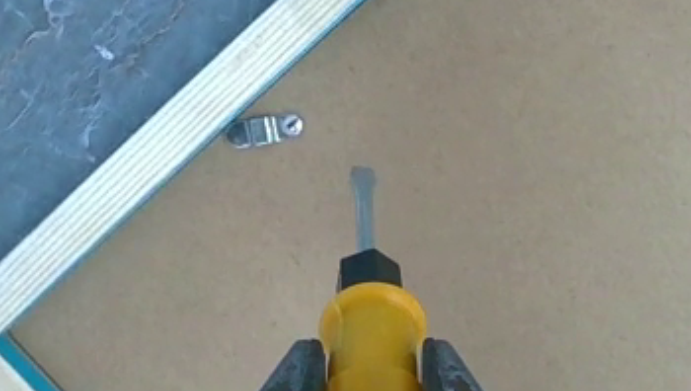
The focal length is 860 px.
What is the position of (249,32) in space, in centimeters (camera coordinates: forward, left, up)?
(24.5, 2.7, 4.5)

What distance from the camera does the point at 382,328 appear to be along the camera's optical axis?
0.14 meters

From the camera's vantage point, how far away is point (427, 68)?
25.0cm

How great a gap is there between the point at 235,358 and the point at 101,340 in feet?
0.14

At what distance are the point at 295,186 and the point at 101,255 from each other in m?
0.07

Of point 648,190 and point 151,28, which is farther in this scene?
point 151,28

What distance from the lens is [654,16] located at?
9.47 inches

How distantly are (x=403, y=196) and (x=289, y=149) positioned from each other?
37 mm

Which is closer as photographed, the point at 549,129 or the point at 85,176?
the point at 549,129

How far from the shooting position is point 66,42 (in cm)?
27.1

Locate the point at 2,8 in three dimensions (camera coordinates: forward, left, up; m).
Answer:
(0.271, 0.105, 0.057)

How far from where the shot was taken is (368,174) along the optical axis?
0.833 feet

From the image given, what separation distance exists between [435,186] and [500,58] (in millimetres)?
42

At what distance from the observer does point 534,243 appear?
0.25 meters

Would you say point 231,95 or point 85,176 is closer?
point 231,95

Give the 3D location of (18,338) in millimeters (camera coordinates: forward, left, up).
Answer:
(277, 105, -46)

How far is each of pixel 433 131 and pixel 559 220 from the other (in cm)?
4.6

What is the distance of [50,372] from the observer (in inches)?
10.92

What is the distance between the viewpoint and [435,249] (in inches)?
10.12

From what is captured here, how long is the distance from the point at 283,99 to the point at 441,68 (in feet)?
0.16

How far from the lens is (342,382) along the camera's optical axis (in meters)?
0.13
